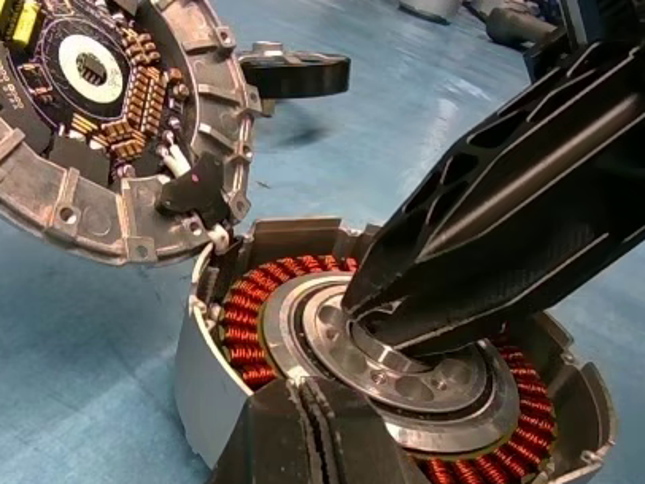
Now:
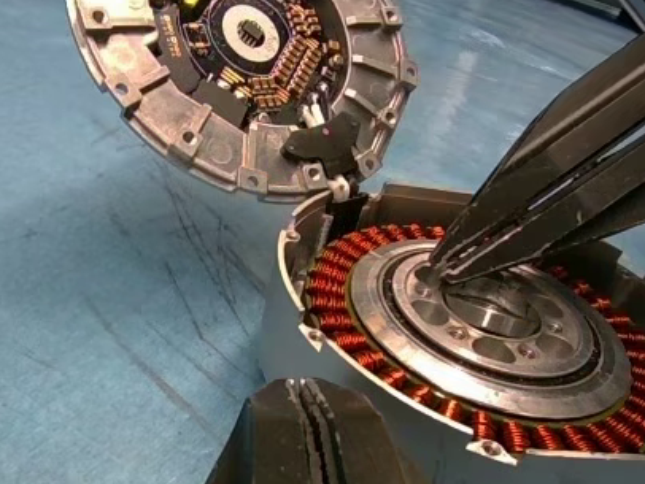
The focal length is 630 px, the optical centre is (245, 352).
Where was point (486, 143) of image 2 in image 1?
[343, 155]
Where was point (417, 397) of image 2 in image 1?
hidden
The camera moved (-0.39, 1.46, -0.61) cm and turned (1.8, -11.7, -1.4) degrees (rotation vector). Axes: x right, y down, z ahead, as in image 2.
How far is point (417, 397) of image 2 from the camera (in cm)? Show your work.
Same point in image 1: hidden, so can't triangulate
Depth: about 11.4 cm
